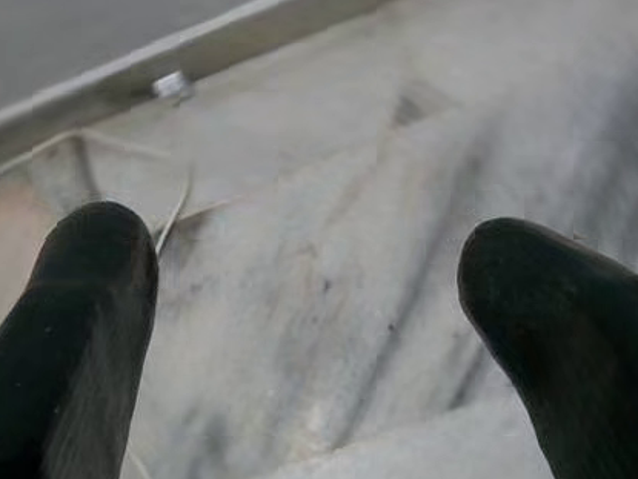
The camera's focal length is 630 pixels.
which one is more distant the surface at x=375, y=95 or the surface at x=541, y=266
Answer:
The surface at x=375, y=95
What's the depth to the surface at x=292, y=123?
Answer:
79.4 centimeters
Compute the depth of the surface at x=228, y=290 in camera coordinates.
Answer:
74.4 centimeters
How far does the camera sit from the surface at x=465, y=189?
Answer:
72.0 centimeters
